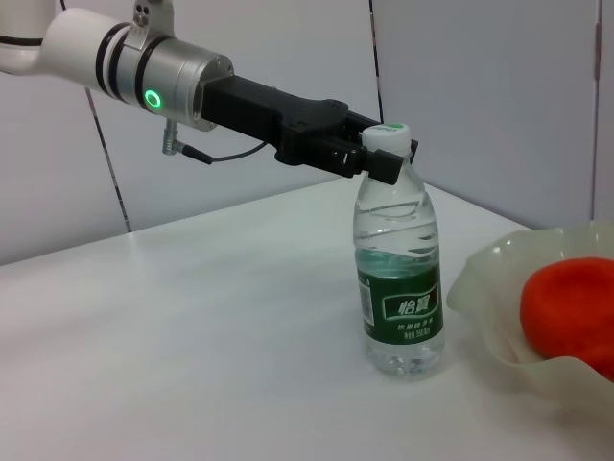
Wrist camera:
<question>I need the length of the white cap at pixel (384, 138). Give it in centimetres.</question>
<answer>3.0</answer>
